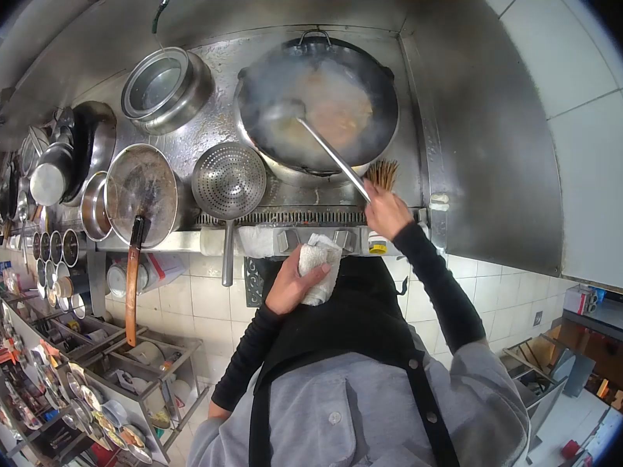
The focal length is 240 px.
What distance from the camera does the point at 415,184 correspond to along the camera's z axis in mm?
782

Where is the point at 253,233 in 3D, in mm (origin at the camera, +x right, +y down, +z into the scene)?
(-175, 1, 711)

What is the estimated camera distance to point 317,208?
788 mm

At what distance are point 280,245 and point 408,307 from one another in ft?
4.03

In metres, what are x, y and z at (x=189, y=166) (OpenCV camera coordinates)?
(-0.443, -0.249, 0.774)

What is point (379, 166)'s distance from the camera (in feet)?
2.25

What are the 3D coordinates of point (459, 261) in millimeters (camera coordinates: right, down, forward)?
(1081, 194, 1500)

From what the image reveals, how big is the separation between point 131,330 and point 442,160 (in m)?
1.17

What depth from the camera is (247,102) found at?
54.3 cm

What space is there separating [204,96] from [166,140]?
0.23 meters

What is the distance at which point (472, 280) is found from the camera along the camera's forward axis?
1.52m

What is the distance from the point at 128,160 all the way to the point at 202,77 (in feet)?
1.46

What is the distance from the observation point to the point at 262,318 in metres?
0.38

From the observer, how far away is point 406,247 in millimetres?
429

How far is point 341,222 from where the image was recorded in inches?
31.36

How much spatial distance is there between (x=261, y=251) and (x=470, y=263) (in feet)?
5.18

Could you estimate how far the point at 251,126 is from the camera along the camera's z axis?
552 mm

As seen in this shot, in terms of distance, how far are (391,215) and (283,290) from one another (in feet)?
0.78
